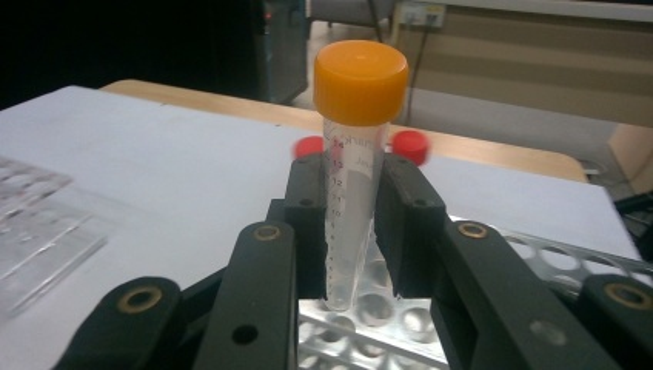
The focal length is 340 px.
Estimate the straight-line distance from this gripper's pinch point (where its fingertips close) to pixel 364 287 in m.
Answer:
0.076

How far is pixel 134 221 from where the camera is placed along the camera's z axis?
0.313 m

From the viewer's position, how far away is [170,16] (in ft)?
4.063

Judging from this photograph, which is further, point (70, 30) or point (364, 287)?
point (70, 30)

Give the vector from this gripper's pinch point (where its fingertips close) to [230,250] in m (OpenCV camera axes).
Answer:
(-0.091, 0.047, 0.175)

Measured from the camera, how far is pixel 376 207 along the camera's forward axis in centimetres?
10.1

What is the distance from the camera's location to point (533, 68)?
4.171 ft

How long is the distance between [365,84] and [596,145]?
7.432 feet

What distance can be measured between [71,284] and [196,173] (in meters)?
0.158

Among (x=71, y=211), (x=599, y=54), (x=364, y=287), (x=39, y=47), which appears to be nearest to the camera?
(x=364, y=287)

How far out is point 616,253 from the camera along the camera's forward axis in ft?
0.949

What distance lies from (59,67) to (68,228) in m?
1.054

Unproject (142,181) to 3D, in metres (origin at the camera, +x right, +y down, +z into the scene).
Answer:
(-0.200, -0.005, 0.364)

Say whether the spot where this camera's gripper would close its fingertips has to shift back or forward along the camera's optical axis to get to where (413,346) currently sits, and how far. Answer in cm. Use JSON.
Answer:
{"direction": "forward", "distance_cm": 3.7}

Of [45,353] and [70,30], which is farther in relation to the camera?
[70,30]

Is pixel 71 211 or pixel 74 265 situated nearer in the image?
pixel 74 265

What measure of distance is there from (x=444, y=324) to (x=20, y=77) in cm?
128.2

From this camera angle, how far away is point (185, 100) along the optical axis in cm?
57.4

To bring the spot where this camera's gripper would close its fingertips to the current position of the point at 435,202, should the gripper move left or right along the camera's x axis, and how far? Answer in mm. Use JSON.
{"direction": "right", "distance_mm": 17}

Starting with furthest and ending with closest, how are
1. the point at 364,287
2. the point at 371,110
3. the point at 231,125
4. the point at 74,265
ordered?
the point at 231,125
the point at 74,265
the point at 364,287
the point at 371,110

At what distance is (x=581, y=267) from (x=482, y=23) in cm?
132.6

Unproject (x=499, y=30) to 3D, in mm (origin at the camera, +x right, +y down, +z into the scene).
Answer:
(651, -583, 1240)

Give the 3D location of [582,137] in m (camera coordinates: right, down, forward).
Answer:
(1.441, -0.269, 1.856)

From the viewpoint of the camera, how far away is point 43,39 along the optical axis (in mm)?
968

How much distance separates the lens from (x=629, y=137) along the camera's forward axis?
5.296 ft

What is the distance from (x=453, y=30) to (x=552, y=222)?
120.0 centimetres

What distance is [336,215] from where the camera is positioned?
0.094m
